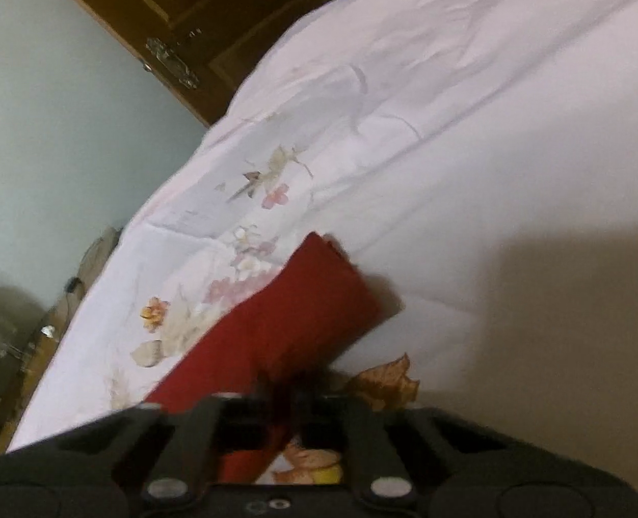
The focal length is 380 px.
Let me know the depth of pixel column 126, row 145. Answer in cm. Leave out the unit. 100.0
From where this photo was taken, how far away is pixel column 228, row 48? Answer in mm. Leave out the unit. 993
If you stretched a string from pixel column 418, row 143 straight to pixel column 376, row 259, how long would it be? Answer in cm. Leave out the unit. 7.5
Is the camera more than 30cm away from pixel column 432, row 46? no
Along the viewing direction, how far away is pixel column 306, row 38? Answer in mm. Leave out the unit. 437
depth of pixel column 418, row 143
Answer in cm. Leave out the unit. 19.2
